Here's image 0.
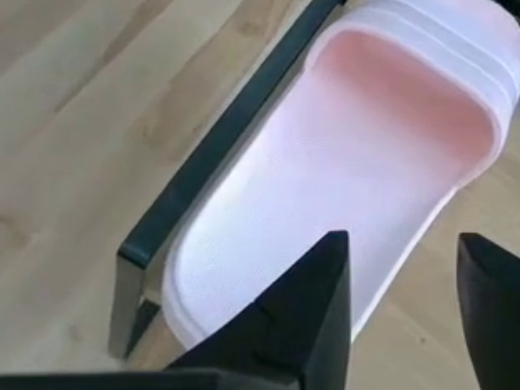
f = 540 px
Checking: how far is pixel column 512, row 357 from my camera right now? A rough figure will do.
around 0.07 metres
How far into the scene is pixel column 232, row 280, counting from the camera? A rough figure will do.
around 0.20 metres
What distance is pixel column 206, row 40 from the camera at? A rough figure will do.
around 0.47 metres
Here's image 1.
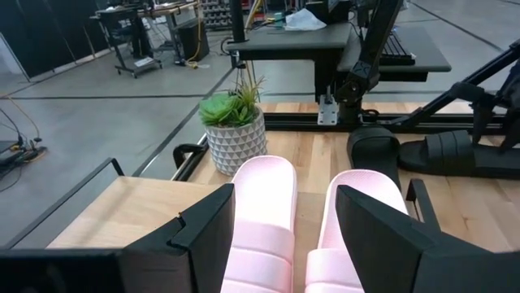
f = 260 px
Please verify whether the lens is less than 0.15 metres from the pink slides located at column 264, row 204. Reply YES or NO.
NO
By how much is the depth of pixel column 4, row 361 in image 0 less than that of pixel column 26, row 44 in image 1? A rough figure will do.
3.81 metres
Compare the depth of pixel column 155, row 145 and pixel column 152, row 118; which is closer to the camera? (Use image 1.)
pixel column 155, row 145
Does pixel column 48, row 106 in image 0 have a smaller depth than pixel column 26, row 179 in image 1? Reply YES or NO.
YES
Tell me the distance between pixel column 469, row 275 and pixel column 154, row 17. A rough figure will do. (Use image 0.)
around 0.43 metres
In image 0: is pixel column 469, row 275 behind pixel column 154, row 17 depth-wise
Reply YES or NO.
NO
